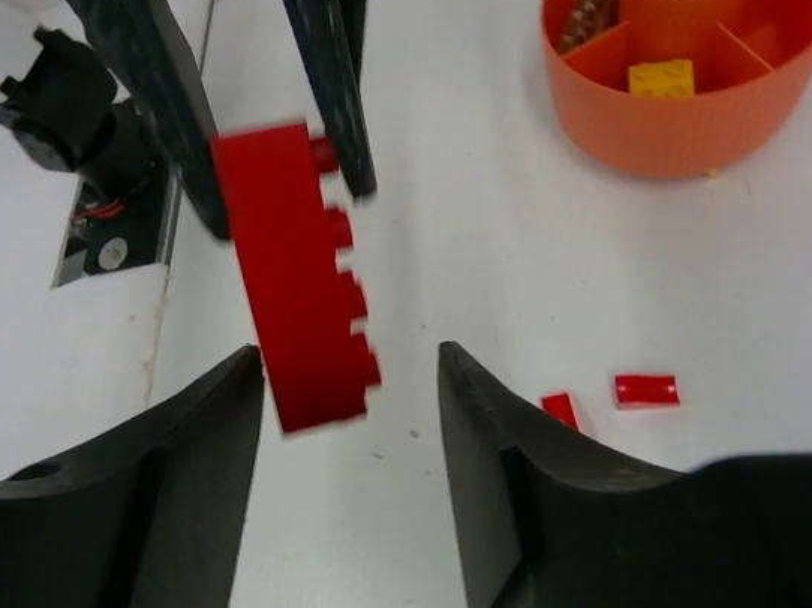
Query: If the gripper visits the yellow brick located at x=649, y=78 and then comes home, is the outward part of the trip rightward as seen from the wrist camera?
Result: yes
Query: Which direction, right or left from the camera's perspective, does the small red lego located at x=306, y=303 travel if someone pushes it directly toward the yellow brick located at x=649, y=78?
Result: right
